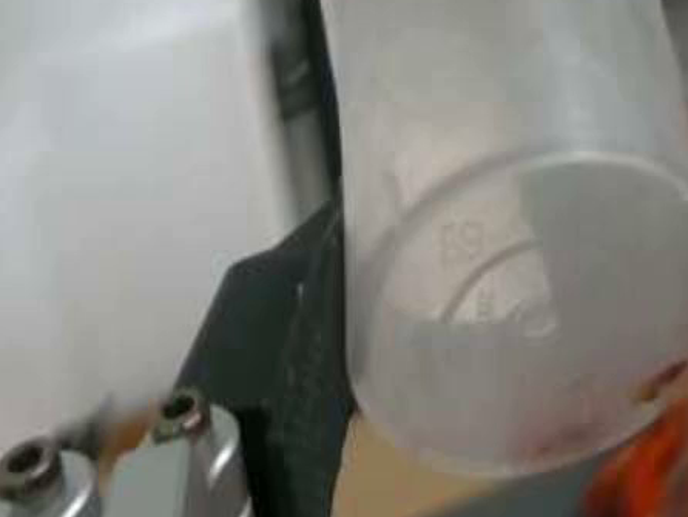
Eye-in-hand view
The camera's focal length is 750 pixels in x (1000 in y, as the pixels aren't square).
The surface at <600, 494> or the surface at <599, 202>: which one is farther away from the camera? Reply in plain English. The surface at <600, 494> is more distant.
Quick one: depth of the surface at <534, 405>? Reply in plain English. The surface at <534, 405> sits about 10.2 cm away.
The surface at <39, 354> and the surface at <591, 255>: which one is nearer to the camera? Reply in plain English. The surface at <591, 255> is nearer the lens.
